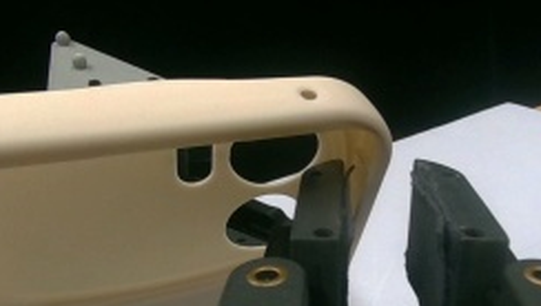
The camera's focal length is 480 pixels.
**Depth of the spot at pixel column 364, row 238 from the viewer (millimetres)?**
404 mm

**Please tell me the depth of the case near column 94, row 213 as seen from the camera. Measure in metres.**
0.093 m

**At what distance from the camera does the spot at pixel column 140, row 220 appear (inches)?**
3.9 in

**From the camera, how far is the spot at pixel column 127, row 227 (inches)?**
3.8 in

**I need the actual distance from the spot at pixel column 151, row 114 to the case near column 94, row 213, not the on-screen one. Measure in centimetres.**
2.9 cm

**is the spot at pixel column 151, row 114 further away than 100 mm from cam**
No

